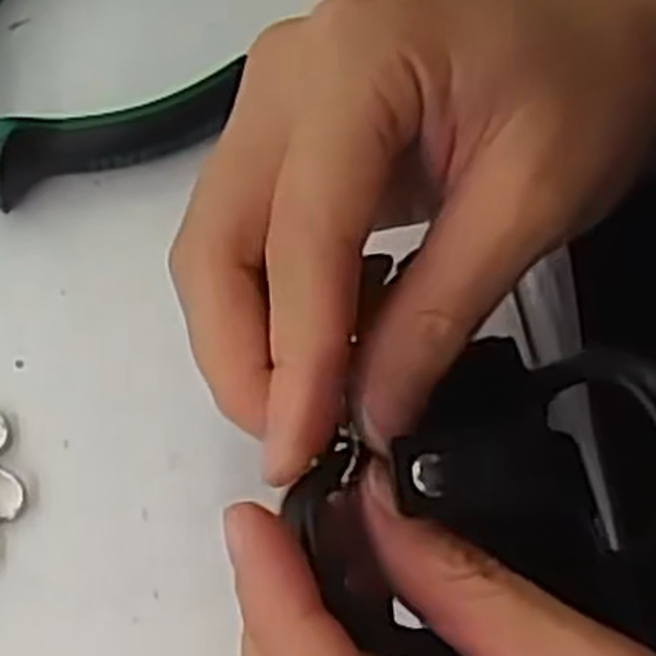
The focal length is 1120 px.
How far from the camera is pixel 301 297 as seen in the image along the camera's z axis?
202mm

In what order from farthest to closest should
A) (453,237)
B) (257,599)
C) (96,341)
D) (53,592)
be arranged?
(96,341) → (53,592) → (453,237) → (257,599)

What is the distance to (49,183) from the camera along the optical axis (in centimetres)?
31.0

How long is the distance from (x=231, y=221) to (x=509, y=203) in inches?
2.06

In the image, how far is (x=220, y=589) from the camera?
0.275 m

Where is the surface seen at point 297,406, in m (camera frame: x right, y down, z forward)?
(-0.006, 0.014, 0.202)

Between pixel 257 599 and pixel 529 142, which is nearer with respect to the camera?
pixel 257 599

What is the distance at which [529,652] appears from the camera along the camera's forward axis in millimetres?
194

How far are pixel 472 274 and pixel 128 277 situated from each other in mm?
123

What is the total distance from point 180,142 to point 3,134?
49 millimetres

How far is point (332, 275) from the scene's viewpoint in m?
0.203

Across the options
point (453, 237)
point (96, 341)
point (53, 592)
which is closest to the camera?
point (453, 237)

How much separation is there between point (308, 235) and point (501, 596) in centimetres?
7.2

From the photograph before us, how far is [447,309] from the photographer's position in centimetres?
21.2

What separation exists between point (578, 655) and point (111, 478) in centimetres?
13.4

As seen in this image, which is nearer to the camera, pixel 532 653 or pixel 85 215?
pixel 532 653

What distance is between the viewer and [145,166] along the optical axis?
315mm

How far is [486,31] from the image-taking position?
8.50 inches

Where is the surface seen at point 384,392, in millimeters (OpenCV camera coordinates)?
(10, 12, 210)

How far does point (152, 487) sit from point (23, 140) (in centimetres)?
10.2

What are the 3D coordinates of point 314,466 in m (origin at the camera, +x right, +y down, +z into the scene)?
(-0.003, 0.025, 0.203)

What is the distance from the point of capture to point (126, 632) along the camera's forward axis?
10.58 inches
